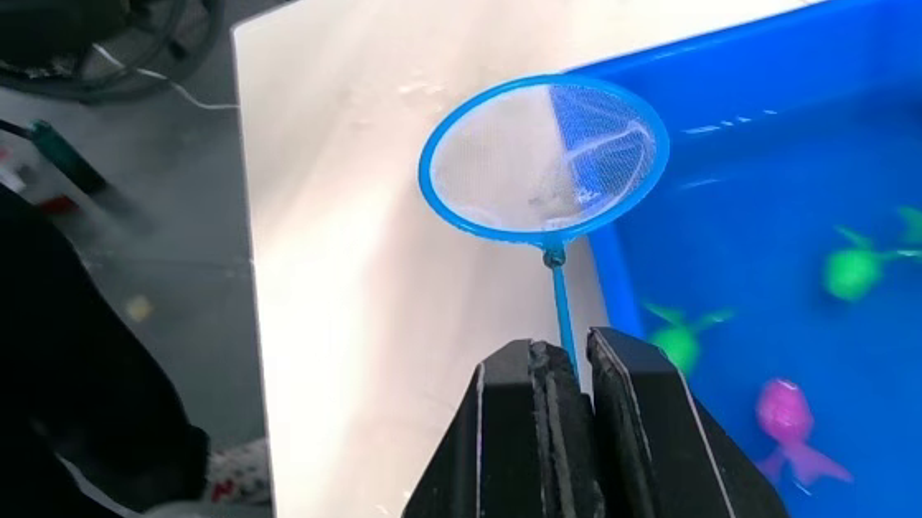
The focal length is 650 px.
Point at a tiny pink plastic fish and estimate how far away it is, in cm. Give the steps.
Location: (782, 409)
Edges: (760, 394), (811, 483)
Size in the image = sqrt((811 - 760)^2 + (483 - 394)^2) = 103 px
Physical size ≈ 3.5 cm
Distance from the camera = focal length * physical size / size in the image = 650 * 3.5 / 103 = 22.1 cm
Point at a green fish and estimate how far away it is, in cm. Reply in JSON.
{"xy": [677, 340], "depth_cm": 25.7}
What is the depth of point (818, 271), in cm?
26.3
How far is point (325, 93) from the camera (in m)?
0.481
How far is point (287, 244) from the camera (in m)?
0.398
